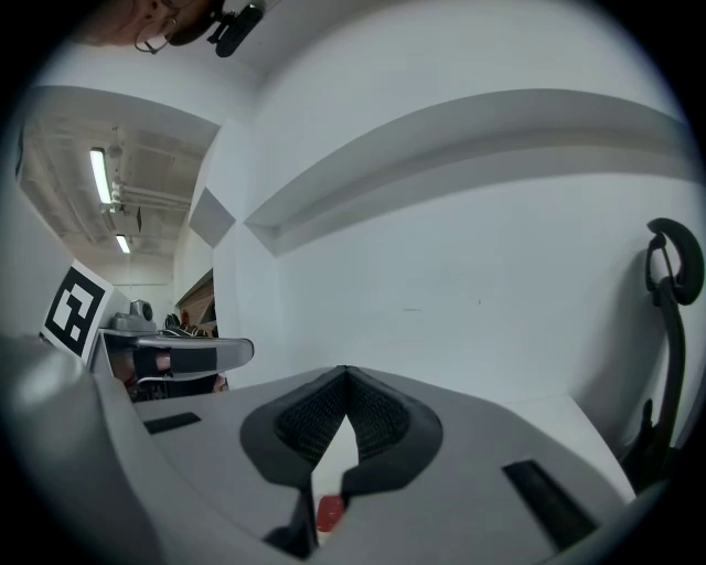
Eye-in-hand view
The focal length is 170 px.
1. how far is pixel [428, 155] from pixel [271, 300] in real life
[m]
About 0.781 m.
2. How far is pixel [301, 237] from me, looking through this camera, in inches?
About 24.8 in.
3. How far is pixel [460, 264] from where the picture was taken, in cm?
About 35.7 cm.
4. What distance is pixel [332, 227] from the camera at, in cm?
About 55.1 cm.
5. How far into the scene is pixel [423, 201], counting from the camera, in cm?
About 39.7 cm.
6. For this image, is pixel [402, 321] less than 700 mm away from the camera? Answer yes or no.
Yes.
